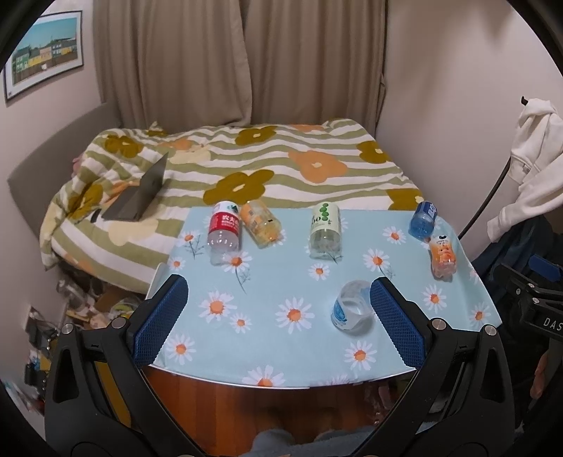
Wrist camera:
Prompt: I need to know which is nearer the camera, the spot at pixel 288,357 or the spot at pixel 120,308. Return JSON.
Response: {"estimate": "spot at pixel 288,357"}

Prompt: Please give distance of the spot at pixel 209,315 from the spot at pixel 451,285. Give it in centimetres. Return JSON.
Response: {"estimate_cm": 50.5}

Prompt: The spot at pixel 209,315 — depth (centimetres)? Return JSON.
Response: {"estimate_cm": 33.0}

